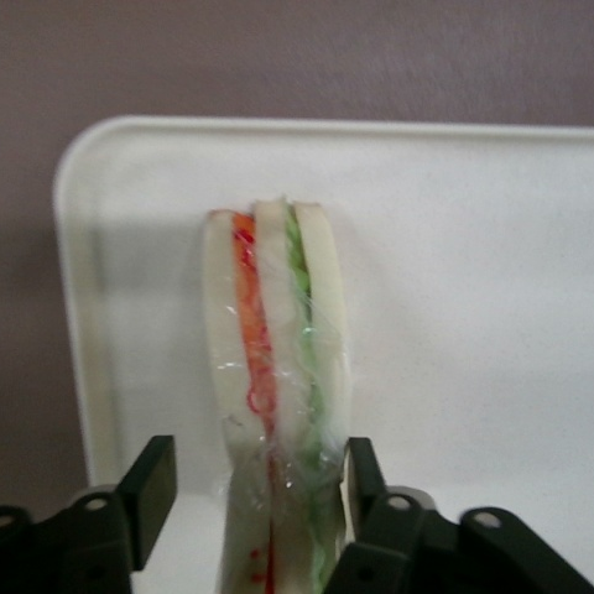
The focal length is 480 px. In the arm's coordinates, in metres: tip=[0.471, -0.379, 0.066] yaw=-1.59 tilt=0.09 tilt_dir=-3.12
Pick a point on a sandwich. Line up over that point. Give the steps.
Sandwich: at (277, 410)
Where the gripper would land: (263, 457)
Offset right in the image ≈ 0.006 m
Offset up in the image ≈ 0.020 m
Image right, in the arm's axes = (cos(yaw), sin(yaw)) = (cos(-1.59), sin(-1.59)) = (-0.019, -1.000)
Image up, in the arm's axes = (-sin(yaw), cos(yaw)) = (1.000, -0.019)
Move = offset right * image right + offset up * image up = 0.006 * (-0.019, -1.000) + 0.020 * (1.000, -0.019) = (0.020, -0.006) m
New position = tip + move = (0.471, -0.379) + (0.020, -0.006) = (0.491, -0.385) m
Distance to move = sqrt(0.020^2 + (-0.006)^2) = 0.021 m
Lined up before moving (within 0.02 m)? 0.021 >= 0.02, so no
